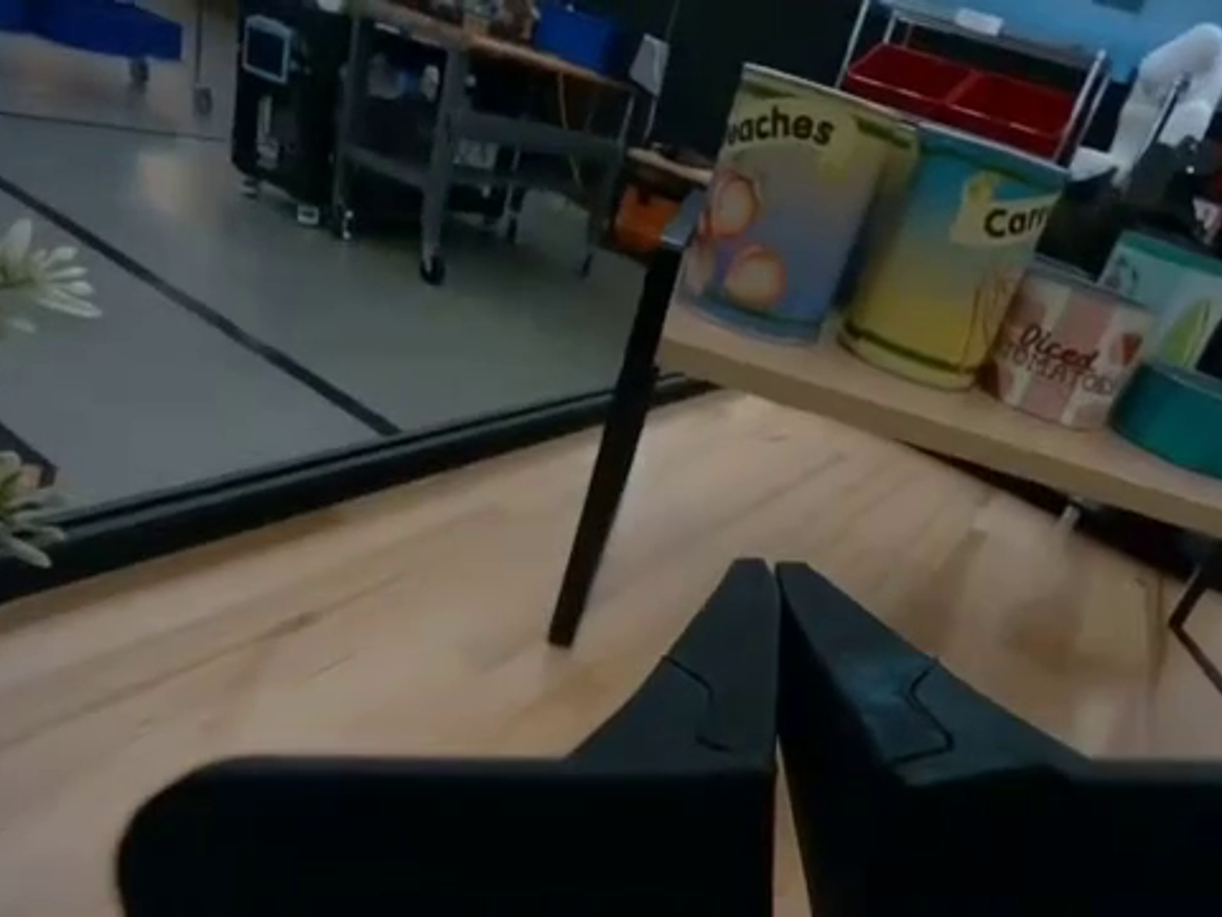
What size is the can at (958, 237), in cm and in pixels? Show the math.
True size ≈ 9.6 cm
Endpoints: (906, 374), (994, 146)
Size in the image = sqrt((994 - 906)^2 + (374 - 146)^2) = 244 px
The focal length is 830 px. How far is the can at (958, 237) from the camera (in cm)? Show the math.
Distance from the camera = focal length * true size / size in the image = 830 * 9.6 / 244 = 32.7 cm
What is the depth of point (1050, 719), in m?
0.422
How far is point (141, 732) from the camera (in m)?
0.262
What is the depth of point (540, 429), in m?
0.539
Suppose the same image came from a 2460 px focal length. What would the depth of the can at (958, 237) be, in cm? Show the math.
Distance from the camera = focal length * true size / size in the image = 2460 * 9.6 / 244 = 96.8 cm
